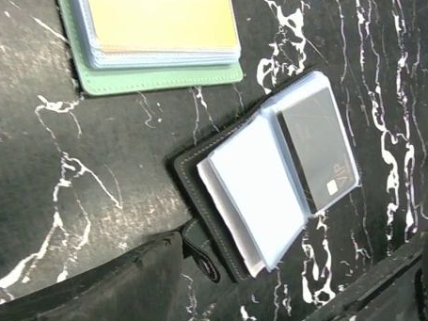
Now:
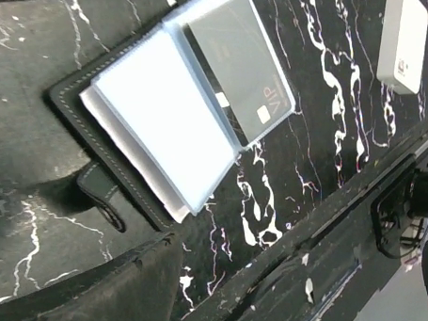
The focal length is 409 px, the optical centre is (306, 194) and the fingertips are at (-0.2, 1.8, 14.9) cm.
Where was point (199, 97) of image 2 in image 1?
[282, 170]
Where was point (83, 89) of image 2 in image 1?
[199, 161]
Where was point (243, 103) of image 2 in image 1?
[316, 176]
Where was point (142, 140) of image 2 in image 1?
[237, 204]
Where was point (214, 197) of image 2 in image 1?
[283, 256]
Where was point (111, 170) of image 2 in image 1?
[207, 227]
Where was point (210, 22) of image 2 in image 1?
[298, 109]
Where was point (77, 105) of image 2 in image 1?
[192, 173]
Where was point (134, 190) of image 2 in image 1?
[222, 245]
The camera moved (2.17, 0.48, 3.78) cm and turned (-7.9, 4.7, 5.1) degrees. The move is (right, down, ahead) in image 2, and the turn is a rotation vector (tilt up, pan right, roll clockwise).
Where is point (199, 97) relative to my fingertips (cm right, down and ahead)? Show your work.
Match in image 1: (282, 170)
Lens distortion: small
Corrected for the turn = (282, 170) rotated by (7.9, -4.7, -5.1) degrees = (243, 116)
Parallax in x = 243 - 199 = 44 px
Pixels from centre = 243 - 306 = -63 px
Depth = (focal length · move right - pixels from centre · move ahead) / parallax = (409 · 2.17 - (-63) · 3.78) / 44 = (887.53 - (-238.14)) / 44 = 1125.67 / 44 = 25.6 cm
Right of the camera = (x - centre x) · depth / focal length = (199 - 306) · 25.6 / 409 = -6.7 cm
Down from the camera = (y - centre y) · depth / focal length = (97 - 194) · 25.6 / 409 = -6.1 cm
From the fingertips = (right, down, depth) - fingertips = (-6.7, -6.1, 25.6) - (-0.2, 1.8, 14.9) = (-6.5, -7.9, 10.7) cm
Would the fingertips close on that exact spot? no
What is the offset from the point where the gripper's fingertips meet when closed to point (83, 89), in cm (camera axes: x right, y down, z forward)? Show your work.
Match in image 1: (199, 161)
Lens distortion: small
Corrected for the turn = (199, 161) rotated by (7.9, -4.7, -5.1) degrees = (155, 113)
Parallax in x = 155 - 83 = 72 px
Pixels from centre = 155 - 306 = -151 px
Depth = (focal length · move right - pixels from centre · move ahead) / parallax = (409 · 2.17 - (-151) · 3.78) / 72 = (887.53 - (-570.78)) / 72 = 1458.31 / 72 = 20.3 cm
Right of the camera = (x - centre x) · depth / focal length = (83 - 306) · 20.3 / 409 = -11.1 cm
Down from the camera = (y - centre y) · depth / focal length = (89 - 194) · 20.3 / 409 = -5.2 cm
From the fingertips = (right, down, depth) - fingertips = (-11.1, -5.2, 20.3) - (-0.2, 1.8, 14.9) = (-10.9, -7.0, 5.4) cm
Would the fingertips close on that exact spot? no
